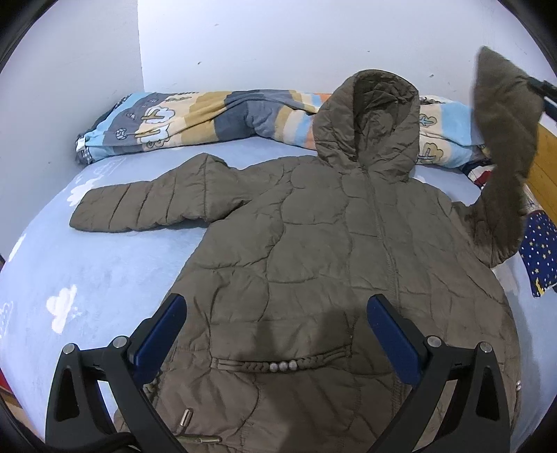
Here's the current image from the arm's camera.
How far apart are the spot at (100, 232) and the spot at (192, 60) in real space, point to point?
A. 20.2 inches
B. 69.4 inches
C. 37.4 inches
C.
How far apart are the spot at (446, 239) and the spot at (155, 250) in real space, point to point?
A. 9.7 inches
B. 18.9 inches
B.
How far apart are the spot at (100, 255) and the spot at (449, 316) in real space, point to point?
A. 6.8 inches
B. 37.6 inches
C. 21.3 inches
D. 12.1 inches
C.
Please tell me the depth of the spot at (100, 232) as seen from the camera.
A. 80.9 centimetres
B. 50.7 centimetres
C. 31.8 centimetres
C.
